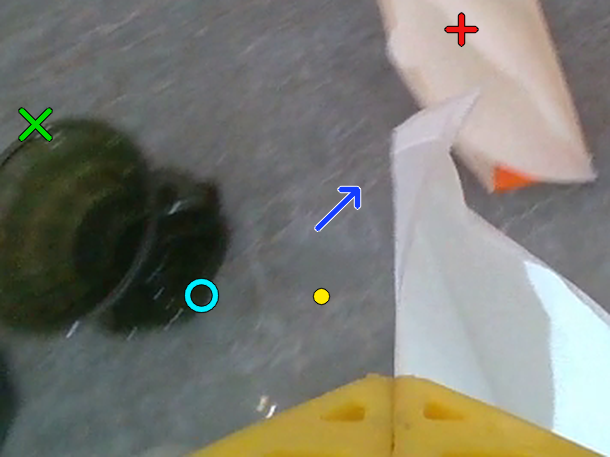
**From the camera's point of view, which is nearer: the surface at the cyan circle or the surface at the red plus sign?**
The surface at the red plus sign.

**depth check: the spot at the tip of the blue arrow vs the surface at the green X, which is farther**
The surface at the green X.

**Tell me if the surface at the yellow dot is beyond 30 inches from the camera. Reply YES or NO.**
NO.

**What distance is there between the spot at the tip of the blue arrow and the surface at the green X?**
9.0 inches.

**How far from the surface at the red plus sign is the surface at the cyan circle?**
8.1 inches.

